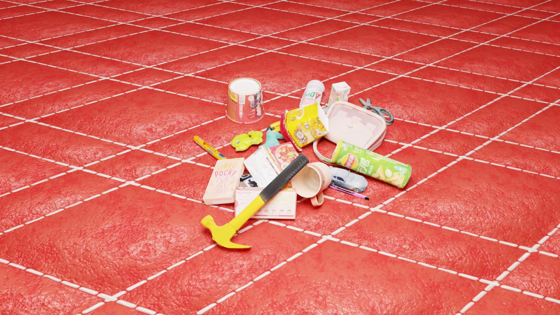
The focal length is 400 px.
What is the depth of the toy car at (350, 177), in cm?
113.4
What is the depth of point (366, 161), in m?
1.10
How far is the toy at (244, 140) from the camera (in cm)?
124.1
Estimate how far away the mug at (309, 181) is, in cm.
106.7
